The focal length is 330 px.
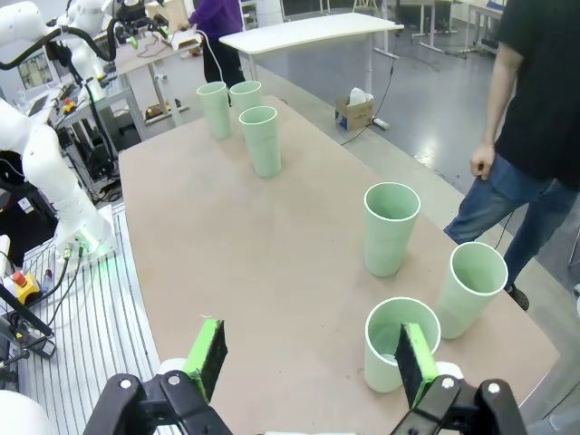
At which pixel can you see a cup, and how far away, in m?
(381,367), 0.347 m

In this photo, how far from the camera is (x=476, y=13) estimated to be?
143.56 inches

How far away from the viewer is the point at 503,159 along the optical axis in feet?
2.53

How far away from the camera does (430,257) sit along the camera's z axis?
591mm

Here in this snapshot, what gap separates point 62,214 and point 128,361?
486mm

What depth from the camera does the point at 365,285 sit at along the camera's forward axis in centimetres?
57.0

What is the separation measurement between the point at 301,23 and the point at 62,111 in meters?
1.96

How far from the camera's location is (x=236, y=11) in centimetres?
200.9

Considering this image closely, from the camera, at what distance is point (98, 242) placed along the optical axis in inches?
35.36

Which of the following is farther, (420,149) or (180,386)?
(420,149)

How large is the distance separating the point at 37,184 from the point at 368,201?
2.662 feet

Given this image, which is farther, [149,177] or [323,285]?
[149,177]

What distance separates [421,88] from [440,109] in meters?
0.48

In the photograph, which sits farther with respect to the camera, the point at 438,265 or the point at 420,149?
the point at 420,149

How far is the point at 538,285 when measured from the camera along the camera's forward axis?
142.3cm

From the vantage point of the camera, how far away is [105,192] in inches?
93.71

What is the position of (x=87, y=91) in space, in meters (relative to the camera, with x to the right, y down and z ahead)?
(-1.437, -0.978, 1.836)

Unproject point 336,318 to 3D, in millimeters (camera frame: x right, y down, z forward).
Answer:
(79, 151, 534)
